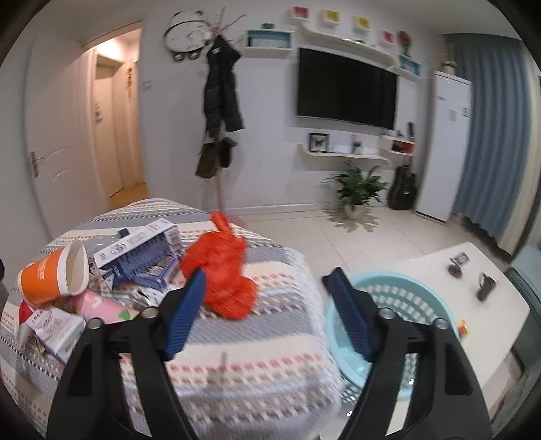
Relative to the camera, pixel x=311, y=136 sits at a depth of 1.7 metres.
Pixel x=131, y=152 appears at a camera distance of 2.6 metres.
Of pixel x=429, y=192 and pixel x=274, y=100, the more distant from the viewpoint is pixel x=429, y=192.
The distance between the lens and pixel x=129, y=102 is 2.3 metres.
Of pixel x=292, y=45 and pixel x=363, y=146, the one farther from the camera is pixel x=363, y=146.
